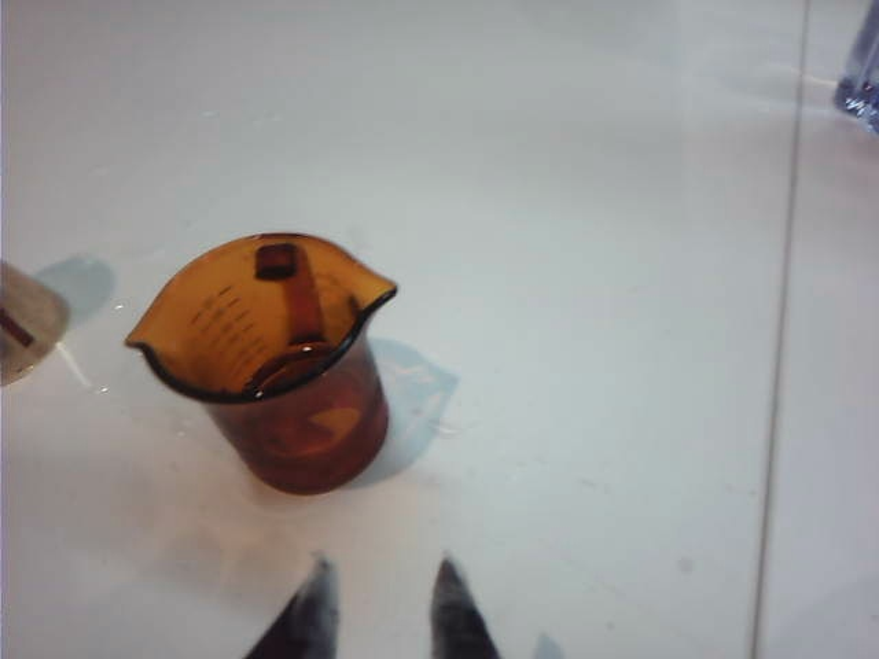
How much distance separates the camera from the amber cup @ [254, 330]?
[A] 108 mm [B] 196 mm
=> [B] 196 mm
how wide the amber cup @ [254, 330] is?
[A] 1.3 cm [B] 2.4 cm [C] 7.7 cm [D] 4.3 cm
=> [C] 7.7 cm
